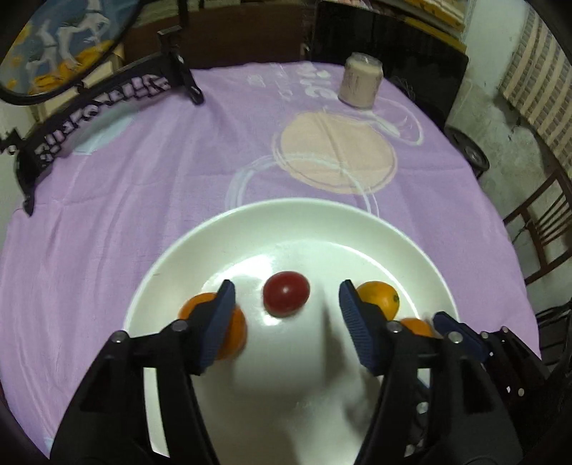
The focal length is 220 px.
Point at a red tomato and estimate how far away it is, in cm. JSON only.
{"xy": [286, 293], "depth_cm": 13.5}
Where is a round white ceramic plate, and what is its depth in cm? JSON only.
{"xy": [410, 243], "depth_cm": 15.9}
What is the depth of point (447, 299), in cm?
13.8
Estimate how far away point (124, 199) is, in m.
0.193
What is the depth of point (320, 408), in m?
0.118
